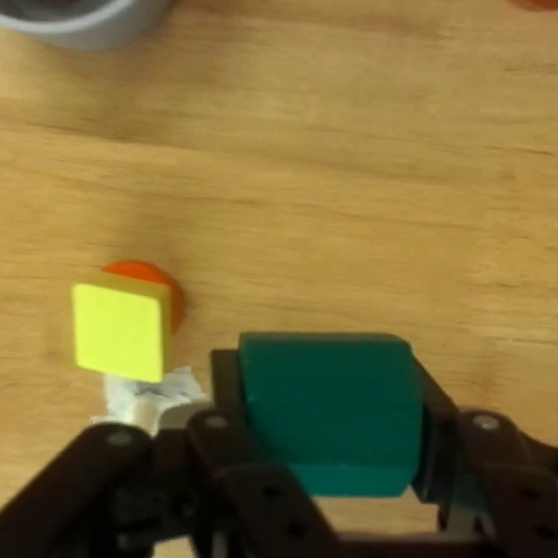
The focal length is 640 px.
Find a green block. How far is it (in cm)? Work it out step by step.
Pixel: (333, 386)
Edge pixels: (329, 495), (331, 334)
Apparent size = sqrt((331 - 329)**2 + (495 - 334)**2) = 161 px
Actual size ~ 3.7 cm
Distance = focal length * actual size / apparent size = 640 * 3.7 / 161 = 14.7 cm
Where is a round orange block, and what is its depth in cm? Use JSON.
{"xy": [138, 270], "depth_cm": 24.0}
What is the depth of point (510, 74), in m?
0.23
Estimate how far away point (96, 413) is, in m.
0.28
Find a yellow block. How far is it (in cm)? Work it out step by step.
Pixel: (123, 305)
Edge pixels: (74, 320), (170, 333)
Apparent size = sqrt((170 - 74)**2 + (333 - 320)**2) = 97 px
Actual size ~ 3.2 cm
Distance = focal length * actual size / apparent size = 640 * 3.2 / 97 = 21.1 cm
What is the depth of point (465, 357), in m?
0.26
